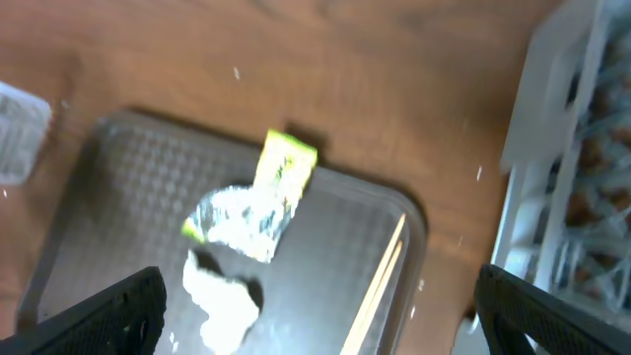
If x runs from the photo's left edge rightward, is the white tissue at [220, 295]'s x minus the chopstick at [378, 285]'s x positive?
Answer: No.
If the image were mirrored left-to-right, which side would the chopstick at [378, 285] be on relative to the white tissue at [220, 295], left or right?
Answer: Left.
